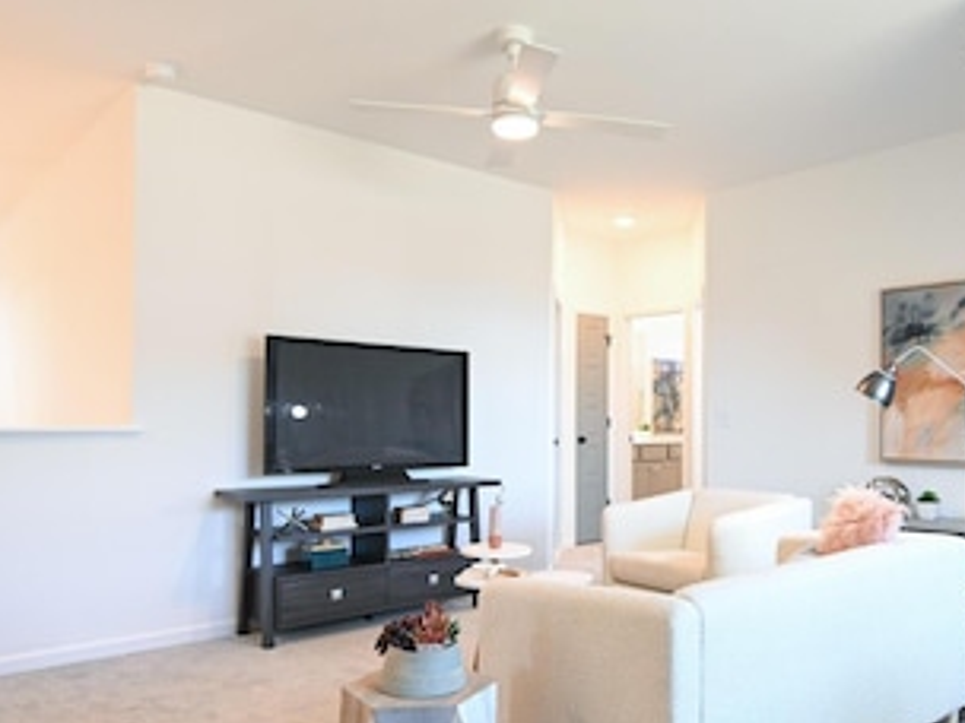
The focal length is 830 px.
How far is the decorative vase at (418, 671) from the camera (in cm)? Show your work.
Edge pixels: (378, 682), (468, 673)
Actual size: about 18.8 cm
Size in the image = sqrt((468 - 378)^2 + (682 - 673)^2) = 90 px
Distance from the camera = focal length * actual size / size in the image = 830 * 18.8 / 90 = 173.4 cm
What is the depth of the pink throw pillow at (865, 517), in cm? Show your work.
Edge pixels: (819, 527), (905, 509)
Actual size: about 28.7 cm
Size in the image = sqrt((905 - 819)^2 + (527 - 509)^2) = 88 px
Distance from the camera = focal length * actual size / size in the image = 830 * 28.7 / 88 = 270.7 cm
